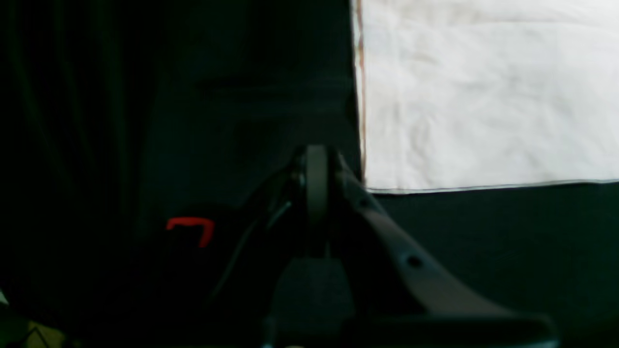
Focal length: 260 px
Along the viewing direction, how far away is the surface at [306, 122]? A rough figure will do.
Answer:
The depth is 7 in.
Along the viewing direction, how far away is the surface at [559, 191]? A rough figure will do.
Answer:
The depth is 5 in.
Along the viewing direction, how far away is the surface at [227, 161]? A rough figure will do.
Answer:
The depth is 7 in.
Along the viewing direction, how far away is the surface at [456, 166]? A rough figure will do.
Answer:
The depth is 6 in.
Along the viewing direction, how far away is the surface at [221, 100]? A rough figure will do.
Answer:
The depth is 8 in.
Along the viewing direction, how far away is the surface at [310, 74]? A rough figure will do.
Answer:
The depth is 8 in.
